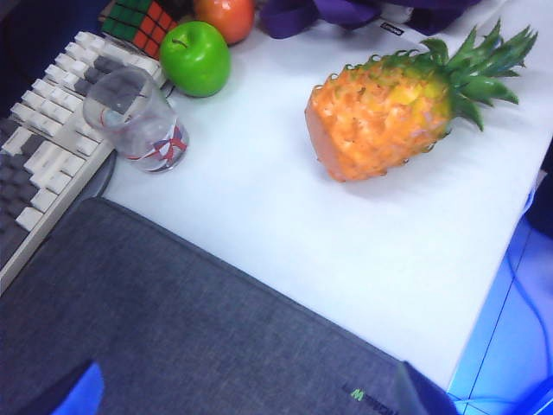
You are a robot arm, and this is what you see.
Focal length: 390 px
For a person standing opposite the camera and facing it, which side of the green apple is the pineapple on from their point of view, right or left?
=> left
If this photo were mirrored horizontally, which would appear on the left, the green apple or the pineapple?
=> the pineapple
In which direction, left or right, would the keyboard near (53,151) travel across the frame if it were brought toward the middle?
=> right
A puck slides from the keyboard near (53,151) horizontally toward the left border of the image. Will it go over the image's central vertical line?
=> no
